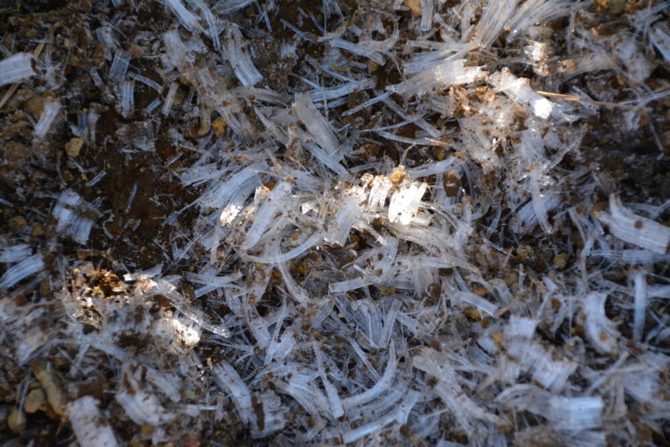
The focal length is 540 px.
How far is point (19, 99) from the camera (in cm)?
30.5
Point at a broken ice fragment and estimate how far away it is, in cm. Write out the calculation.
Pixel: (406, 203)
Opposite edges: (392, 222), (421, 183)
Size in the image = sqrt((421 - 392)^2 + (222 - 183)^2) = 49 px
Actual size ≈ 2.8 cm
Distance from the camera = focal length * actual size / size in the image = 540 * 2.8 / 49 = 30.9 cm
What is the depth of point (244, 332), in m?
0.325
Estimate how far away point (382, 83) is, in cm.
32.7
